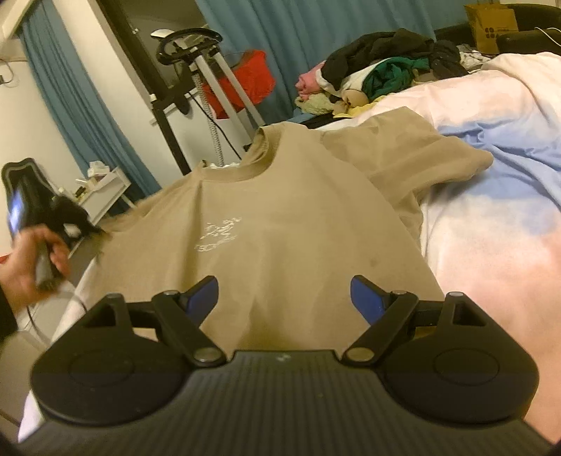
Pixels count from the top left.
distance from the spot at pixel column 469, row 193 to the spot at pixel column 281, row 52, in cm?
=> 128.1 cm
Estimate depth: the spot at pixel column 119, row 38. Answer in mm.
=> 1164 mm
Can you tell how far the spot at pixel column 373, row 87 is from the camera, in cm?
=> 84.0 cm
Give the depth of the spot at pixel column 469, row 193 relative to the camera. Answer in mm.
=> 180 mm
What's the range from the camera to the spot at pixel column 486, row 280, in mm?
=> 126 mm
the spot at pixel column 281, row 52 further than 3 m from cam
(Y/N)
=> N
